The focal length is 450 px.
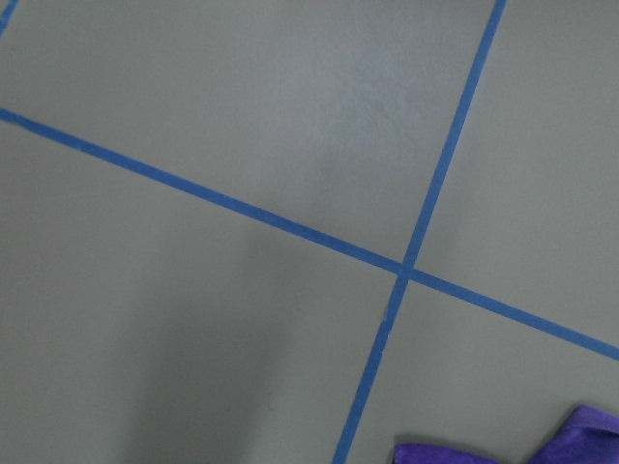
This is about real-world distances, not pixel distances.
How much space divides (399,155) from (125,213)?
23.4cm

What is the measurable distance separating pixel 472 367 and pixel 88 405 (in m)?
0.298

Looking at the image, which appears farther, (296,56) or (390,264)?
(296,56)

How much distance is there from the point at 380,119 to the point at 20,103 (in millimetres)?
303

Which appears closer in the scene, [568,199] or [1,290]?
[1,290]

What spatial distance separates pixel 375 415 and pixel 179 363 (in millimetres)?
157

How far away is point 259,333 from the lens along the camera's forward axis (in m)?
0.352

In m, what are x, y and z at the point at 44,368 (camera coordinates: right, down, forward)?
(-0.200, 0.104, 0.335)

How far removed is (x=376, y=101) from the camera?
0.393 m

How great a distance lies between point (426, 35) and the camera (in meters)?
0.408

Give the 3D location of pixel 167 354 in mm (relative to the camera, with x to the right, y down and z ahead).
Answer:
(-110, 95, 344)

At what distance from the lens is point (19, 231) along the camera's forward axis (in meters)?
0.352

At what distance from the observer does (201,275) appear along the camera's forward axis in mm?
356

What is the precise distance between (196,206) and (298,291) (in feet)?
0.355

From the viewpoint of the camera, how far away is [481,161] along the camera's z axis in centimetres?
39.0

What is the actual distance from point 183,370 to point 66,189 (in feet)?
0.567

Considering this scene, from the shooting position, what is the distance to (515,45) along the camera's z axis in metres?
0.413

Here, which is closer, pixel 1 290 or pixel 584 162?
pixel 1 290

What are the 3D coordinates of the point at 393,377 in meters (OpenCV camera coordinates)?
(0.065, 0.116, 0.353)

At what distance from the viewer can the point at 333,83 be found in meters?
0.394

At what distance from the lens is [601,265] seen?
38.2 cm
